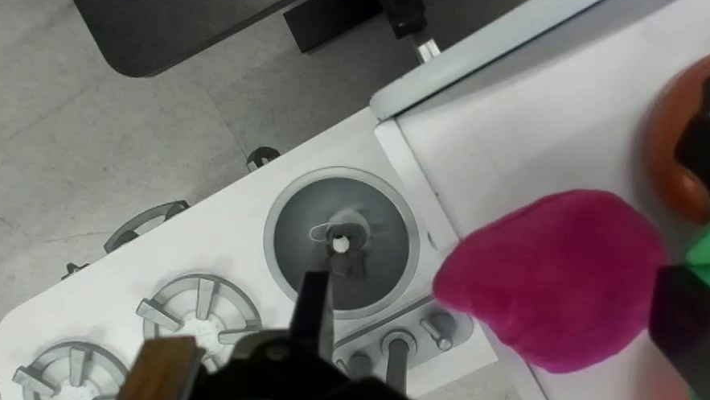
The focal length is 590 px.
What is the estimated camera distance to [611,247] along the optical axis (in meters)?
0.172

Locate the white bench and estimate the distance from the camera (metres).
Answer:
(558, 129), 0.206 metres

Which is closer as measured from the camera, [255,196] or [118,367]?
[255,196]

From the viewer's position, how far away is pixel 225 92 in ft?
3.508

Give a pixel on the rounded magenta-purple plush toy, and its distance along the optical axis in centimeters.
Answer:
(558,279), 17.1 centimeters

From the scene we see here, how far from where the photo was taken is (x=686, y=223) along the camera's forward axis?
0.197 metres

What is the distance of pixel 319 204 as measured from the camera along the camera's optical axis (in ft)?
2.107

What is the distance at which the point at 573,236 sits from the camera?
6.86 inches

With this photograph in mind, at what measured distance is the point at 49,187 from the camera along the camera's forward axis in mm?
1140

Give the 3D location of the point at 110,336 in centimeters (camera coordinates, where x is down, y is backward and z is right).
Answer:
(15.2, -66.7, -27.1)

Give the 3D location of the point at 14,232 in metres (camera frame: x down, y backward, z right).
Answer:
(0.063, -1.164, -0.648)

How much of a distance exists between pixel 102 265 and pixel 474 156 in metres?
0.552

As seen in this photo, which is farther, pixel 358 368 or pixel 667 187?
pixel 358 368

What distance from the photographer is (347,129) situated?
599 millimetres

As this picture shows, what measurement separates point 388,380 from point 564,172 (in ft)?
1.187

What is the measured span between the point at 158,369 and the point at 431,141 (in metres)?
0.134

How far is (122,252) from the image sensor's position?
0.649 meters

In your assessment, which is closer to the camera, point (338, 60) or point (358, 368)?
point (358, 368)

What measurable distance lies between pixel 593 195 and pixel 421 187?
0.061m
